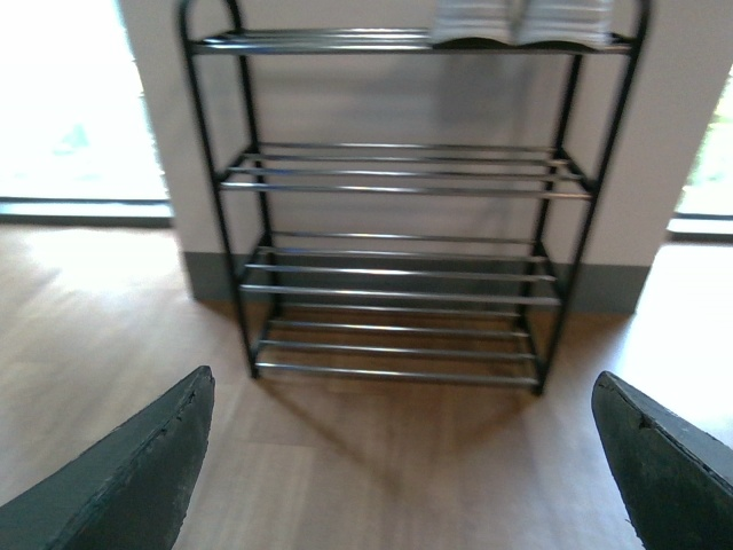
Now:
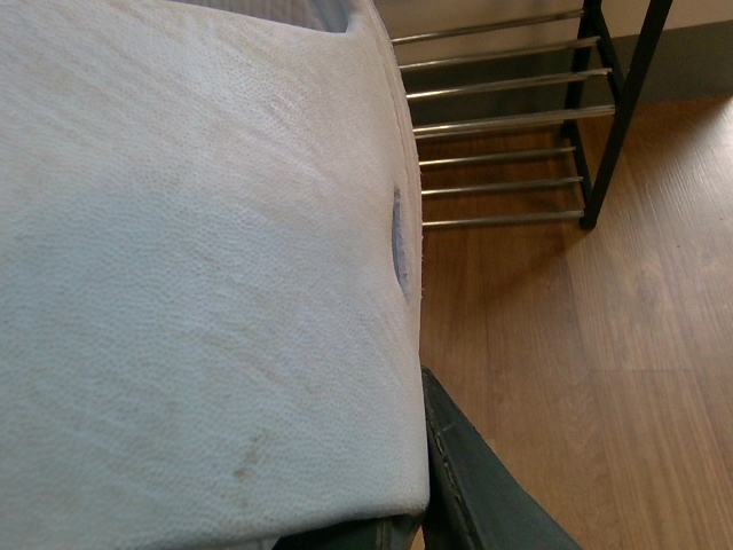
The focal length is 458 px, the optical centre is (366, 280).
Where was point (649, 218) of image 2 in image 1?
[588, 391]
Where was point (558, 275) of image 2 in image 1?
[518, 428]
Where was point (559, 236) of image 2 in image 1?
[516, 399]
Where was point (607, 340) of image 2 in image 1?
[559, 484]
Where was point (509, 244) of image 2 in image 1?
[478, 401]
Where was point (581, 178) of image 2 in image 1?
[531, 355]
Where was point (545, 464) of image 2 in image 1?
out of view
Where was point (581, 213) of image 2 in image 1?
[532, 381]
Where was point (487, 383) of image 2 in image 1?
[458, 513]
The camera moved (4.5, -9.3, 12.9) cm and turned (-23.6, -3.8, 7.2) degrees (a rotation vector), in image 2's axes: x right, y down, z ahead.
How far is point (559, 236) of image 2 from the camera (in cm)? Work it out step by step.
In image 1: (516, 399)
Lens distortion: small
Without the rotation = (516, 399) rotated by (23.6, 3.8, -7.2) degrees = (551, 186)
Shift in y = 186 - 236 = -50 px
Pixels from centre = 186 - 280 = -94 px
Depth = (focal length × move down - pixels from centre × move ahead) / shift = (458 × (-9.3) - (-94) × 12.9) / (-50) = (-4259.4 - (-1212.6)) / (-50) = -3046.8 / (-50) = 60.9 cm
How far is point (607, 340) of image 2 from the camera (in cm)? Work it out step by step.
In image 1: (559, 484)
Lens distortion: small
Without the rotation = (559, 484) rotated by (23.6, 3.8, -7.2) degrees = (591, 261)
Shift in y = 261 - 340 = -79 px
Pixels from centre = 261 - 280 = -19 px
Depth = (focal length × move down - pixels from centre × move ahead) / shift = (458 × (-9.3) - (-19) × 12.9) / (-79) = (-4259.4 - (-245.1)) / (-79) = -4014.3 / (-79) = 50.8 cm
